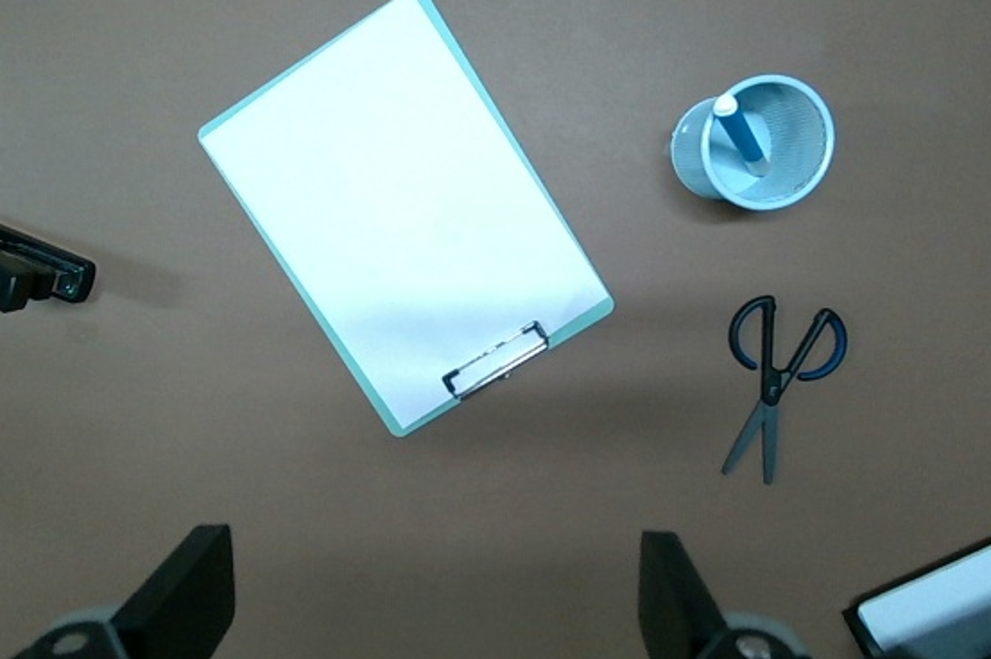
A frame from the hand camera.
Question: If you stood in front of the camera, facing it, which way, right or left, would you turn your head to look straight at the light-blue cup?
A: right
B: left
Answer: B

Question: If every pixel's y were replaced by height minus y, which side would the light-blue cup land on, right or left?
A: right
B: left
Answer: A

